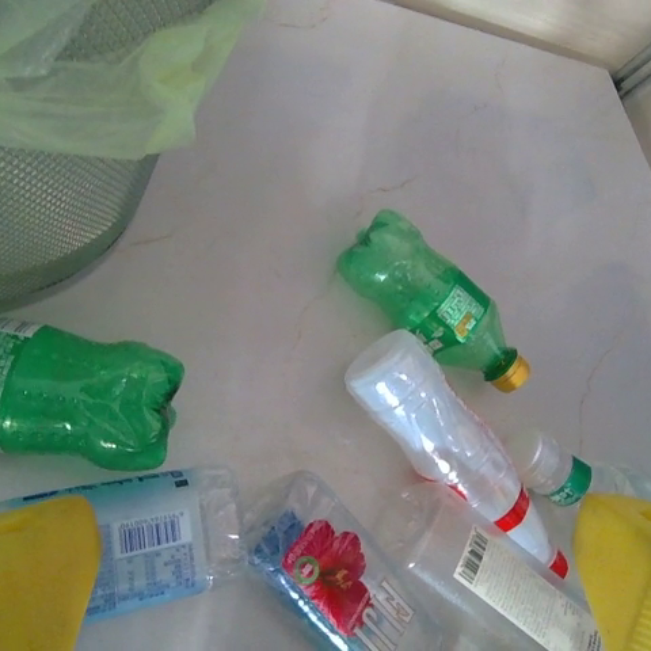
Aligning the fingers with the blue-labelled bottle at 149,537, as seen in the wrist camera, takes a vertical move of 109mm down.
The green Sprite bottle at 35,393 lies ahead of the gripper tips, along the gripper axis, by 120mm.
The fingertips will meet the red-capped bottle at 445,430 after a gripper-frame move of 69mm right, 126mm down and 195mm forward.
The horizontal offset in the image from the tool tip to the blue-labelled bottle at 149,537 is 78mm left.
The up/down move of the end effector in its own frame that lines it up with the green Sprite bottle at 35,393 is 52mm down.
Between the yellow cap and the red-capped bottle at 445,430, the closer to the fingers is the red-capped bottle.
